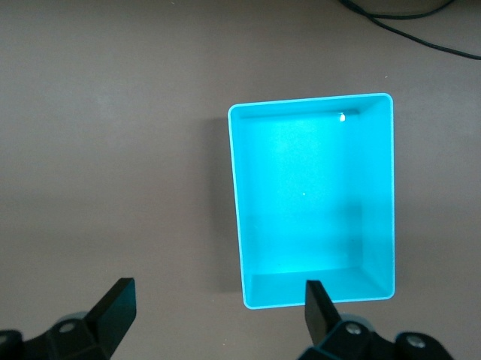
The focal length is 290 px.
> How do I get my jaws over to the turquoise bin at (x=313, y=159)? Need all three directions. Answer in cm.
right by 14.1 centimeters, up by 5.7 centimeters and forward by 36.8 centimeters
